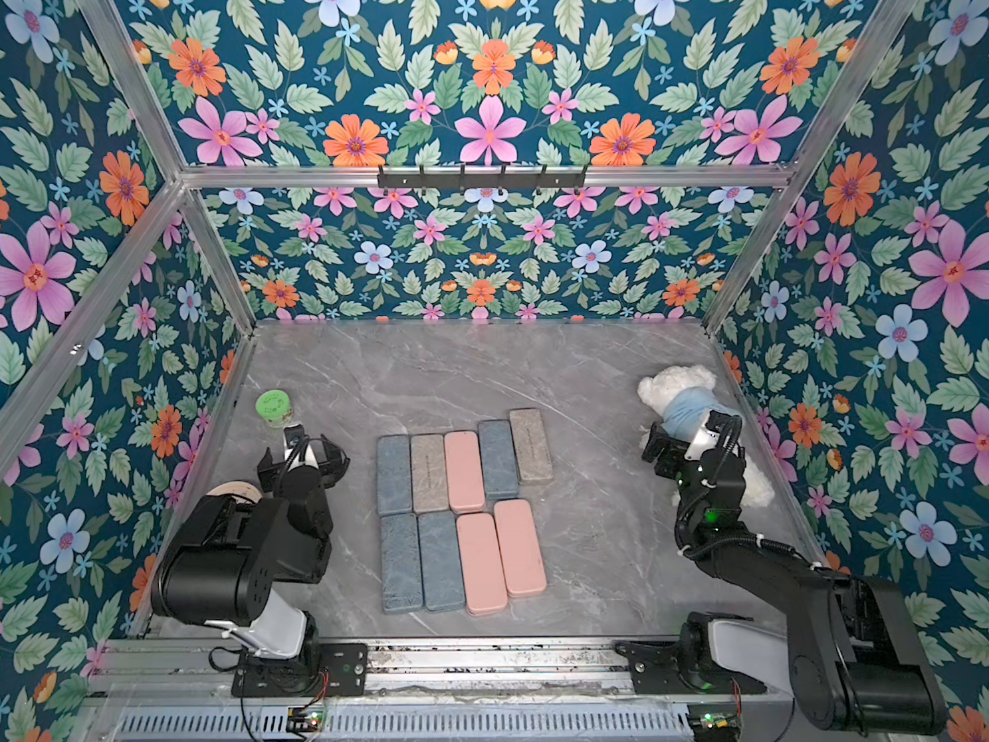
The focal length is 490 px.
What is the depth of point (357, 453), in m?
0.995
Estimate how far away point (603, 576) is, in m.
0.843
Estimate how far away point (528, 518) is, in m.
0.884
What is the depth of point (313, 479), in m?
0.725
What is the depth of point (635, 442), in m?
1.002
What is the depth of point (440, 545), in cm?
84.8
